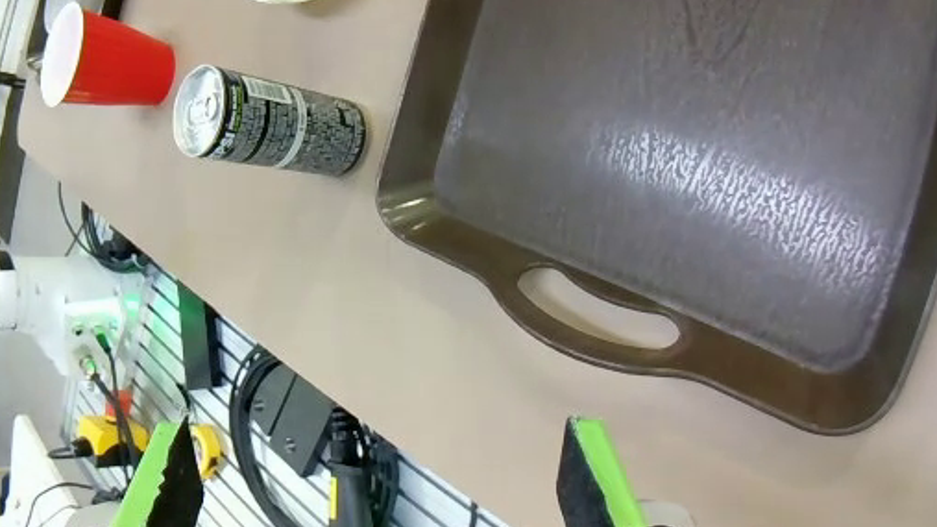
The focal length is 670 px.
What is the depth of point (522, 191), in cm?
34.4
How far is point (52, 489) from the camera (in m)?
0.979
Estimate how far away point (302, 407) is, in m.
0.653
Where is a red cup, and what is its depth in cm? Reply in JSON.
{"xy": [98, 61], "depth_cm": 54.5}
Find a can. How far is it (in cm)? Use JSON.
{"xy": [235, 117], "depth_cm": 35.2}
